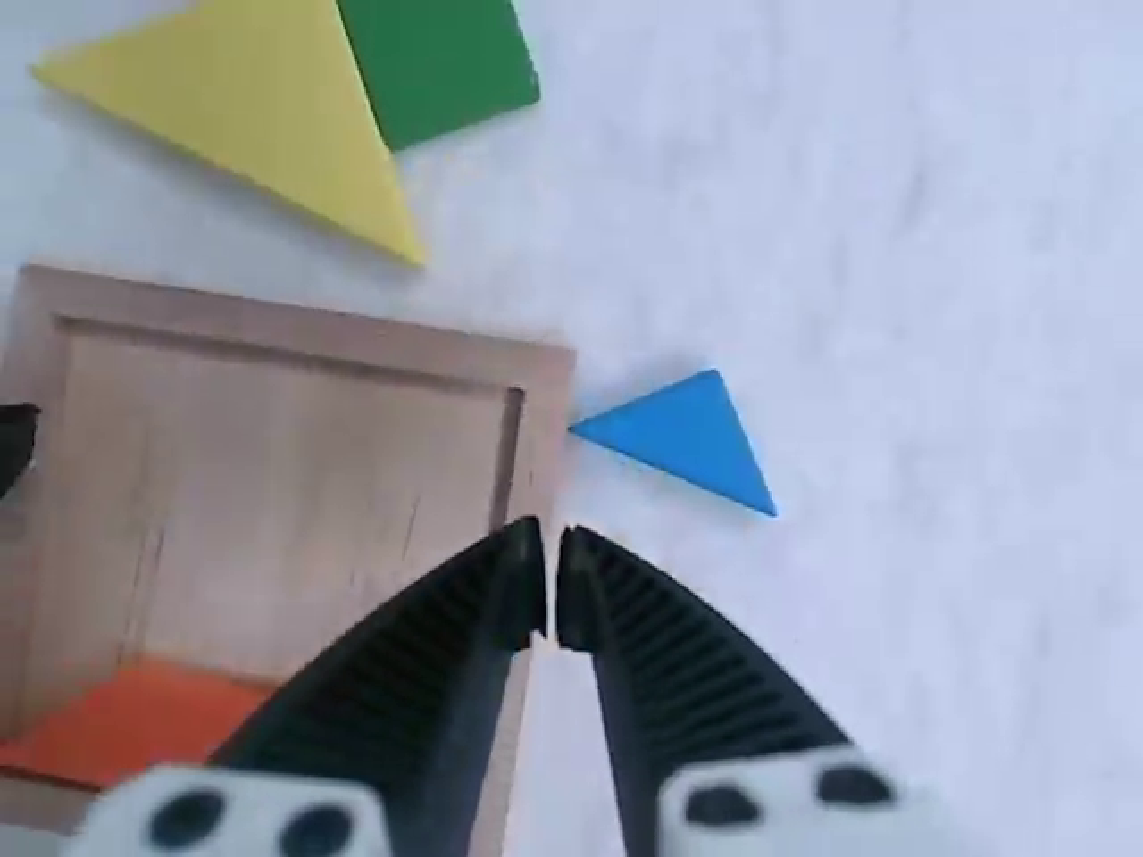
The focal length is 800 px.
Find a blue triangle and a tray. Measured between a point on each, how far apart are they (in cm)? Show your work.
Blue triangle: at (684, 440), depth: about 17.2 cm
Tray: at (304, 320), depth: about 17.8 cm
Difference in the image plane: about 8.7 cm
Depth difference = 17.8 - 17.2 = 0.6 cm
Total distance = sqrt(difference in the image plane^2 + depth difference^2) = sqrt(8.7^2 + 0.6^2) = 8.7 cm
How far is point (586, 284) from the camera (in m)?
0.18
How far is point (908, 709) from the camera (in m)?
0.18
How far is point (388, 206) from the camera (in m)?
0.17
